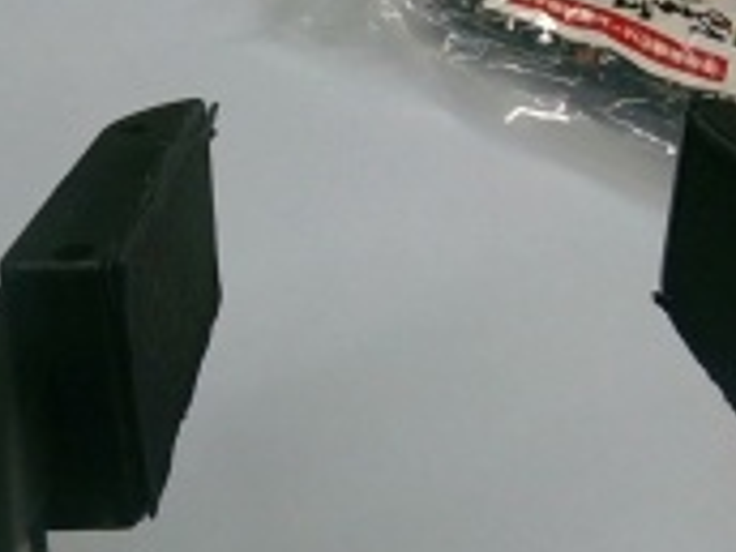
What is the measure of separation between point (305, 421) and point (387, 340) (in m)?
0.03

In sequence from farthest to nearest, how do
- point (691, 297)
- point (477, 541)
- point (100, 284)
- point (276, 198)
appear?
1. point (276, 198)
2. point (477, 541)
3. point (691, 297)
4. point (100, 284)

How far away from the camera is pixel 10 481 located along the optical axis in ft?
0.20

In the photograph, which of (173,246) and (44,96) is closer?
(173,246)

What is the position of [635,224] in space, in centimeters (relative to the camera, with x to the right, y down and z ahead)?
(8.4, -1.6, 28.9)

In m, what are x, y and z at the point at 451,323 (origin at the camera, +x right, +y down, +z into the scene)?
(0.022, 0.012, 0.250)

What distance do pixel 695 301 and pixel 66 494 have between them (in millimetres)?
67

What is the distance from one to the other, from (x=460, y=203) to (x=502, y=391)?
0.06 metres

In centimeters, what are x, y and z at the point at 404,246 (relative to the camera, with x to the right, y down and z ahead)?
(1.0, -0.9, 26.3)

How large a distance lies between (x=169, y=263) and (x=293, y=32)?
9.17 inches

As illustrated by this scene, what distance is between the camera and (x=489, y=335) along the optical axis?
0.821 feet

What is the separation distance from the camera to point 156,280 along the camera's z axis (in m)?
0.09

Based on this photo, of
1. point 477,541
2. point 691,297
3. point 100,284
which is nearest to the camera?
point 100,284

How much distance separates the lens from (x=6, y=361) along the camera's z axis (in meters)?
0.07

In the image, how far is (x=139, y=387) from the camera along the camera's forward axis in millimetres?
81

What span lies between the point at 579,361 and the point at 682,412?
3.0 cm

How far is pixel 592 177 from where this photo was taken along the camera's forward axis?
11.71 inches

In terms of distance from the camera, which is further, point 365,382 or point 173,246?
point 365,382

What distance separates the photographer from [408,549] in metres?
0.21

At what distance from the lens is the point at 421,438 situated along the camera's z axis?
0.23m

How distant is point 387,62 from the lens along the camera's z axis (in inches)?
12.05

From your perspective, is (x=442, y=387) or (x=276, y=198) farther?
(x=276, y=198)

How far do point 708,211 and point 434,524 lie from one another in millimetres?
135
